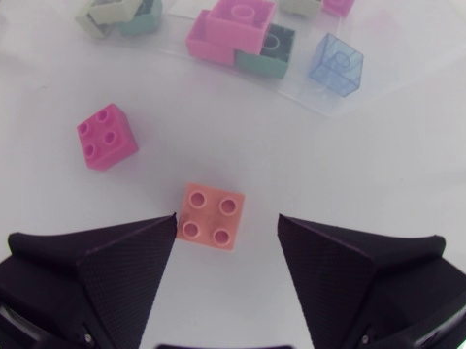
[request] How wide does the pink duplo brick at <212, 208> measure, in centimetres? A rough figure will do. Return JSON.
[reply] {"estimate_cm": 3}
